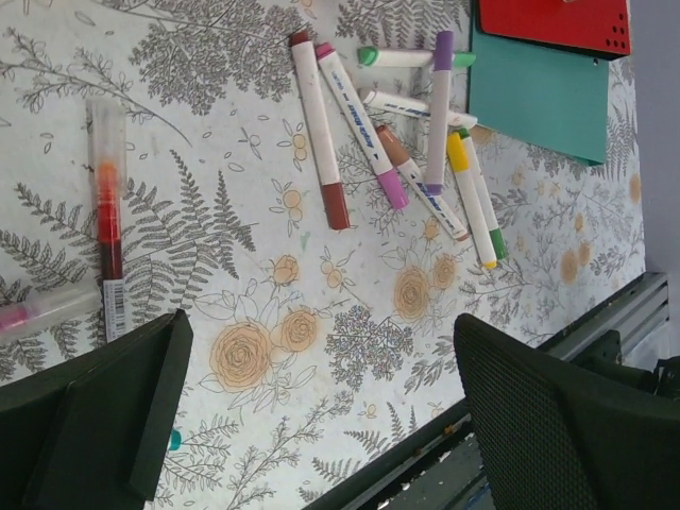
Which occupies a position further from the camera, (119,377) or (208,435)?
(208,435)

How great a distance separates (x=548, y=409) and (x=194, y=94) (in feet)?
0.744

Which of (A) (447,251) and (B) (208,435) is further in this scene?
(A) (447,251)

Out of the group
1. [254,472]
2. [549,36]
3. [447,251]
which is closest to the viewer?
[254,472]

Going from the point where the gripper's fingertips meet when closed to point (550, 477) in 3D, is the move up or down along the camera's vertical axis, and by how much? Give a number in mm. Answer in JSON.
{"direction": "down", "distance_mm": 21}

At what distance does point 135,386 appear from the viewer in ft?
0.345

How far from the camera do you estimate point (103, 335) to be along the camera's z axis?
0.216 m

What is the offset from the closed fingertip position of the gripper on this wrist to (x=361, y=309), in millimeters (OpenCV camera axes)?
(22, 18, 173)

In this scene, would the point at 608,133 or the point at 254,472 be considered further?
the point at 608,133

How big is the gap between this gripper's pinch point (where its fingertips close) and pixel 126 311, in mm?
123

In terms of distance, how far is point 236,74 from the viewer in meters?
0.258

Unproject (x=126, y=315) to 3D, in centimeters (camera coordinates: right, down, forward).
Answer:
(-10.6, 3.0, 22.3)

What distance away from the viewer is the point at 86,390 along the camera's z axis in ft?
0.274

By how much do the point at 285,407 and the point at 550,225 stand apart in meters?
0.353

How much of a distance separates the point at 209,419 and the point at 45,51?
0.199 metres

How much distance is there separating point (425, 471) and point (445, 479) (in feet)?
0.101

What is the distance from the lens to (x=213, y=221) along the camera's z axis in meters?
0.250

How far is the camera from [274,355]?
27.7 centimetres

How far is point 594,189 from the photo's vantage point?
1.826 feet

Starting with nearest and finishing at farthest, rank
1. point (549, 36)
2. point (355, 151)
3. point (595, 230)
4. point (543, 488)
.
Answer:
point (543, 488), point (355, 151), point (549, 36), point (595, 230)

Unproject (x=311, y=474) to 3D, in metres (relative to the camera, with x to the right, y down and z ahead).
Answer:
(-0.019, 0.144, 0.296)

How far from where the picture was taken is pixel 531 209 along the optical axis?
466 mm

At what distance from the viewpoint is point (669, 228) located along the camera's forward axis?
0.706 m

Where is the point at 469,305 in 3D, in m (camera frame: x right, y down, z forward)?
(0.112, 0.044, 0.402)

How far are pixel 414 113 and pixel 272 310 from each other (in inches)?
7.15

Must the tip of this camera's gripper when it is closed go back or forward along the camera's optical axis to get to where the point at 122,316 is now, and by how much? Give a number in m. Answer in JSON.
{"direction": "forward", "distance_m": 0.064}

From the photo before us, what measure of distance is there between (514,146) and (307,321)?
28.2 centimetres
